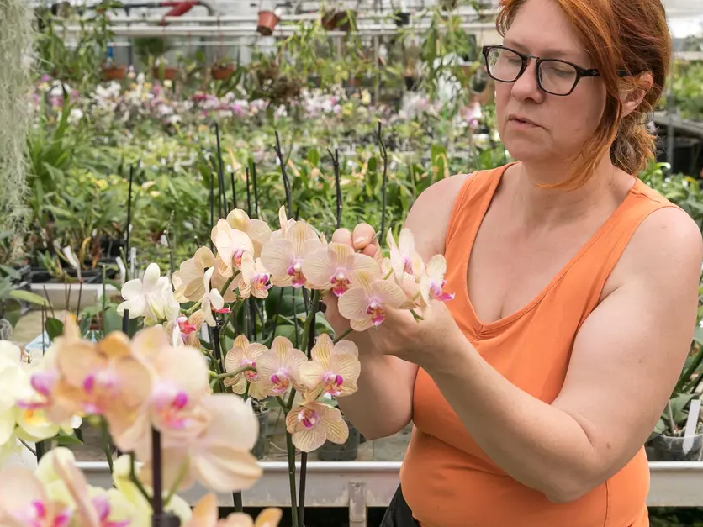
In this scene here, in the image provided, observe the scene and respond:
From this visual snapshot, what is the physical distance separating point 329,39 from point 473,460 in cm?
506

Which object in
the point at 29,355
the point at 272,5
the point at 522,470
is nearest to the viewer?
the point at 29,355

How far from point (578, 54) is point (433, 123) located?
12.1ft

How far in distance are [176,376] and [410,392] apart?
29.6 inches

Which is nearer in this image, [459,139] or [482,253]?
[482,253]

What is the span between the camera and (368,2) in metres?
12.3

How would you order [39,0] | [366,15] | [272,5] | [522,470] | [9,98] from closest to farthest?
1. [522,470]
2. [9,98]
3. [39,0]
4. [366,15]
5. [272,5]

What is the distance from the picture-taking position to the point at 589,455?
0.97m

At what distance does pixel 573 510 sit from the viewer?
110 centimetres

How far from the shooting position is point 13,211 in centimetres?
303

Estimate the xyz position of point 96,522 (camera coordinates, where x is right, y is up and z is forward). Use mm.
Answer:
(-90, -91, 402)

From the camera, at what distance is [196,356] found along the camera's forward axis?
421mm

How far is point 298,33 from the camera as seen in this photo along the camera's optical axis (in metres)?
4.97

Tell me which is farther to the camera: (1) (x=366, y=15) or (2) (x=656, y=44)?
(1) (x=366, y=15)

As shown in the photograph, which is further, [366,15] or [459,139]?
[366,15]

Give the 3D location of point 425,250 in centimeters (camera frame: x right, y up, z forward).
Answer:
(8, 1, 125)

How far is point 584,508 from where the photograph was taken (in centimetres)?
111

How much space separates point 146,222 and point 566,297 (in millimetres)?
2493

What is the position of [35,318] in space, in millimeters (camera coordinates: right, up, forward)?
(-782, -135, 2855)

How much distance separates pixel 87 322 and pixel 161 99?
4.46 m

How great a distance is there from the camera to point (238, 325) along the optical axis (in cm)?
207

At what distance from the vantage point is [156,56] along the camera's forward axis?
9.62m

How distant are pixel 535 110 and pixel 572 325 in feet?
0.66
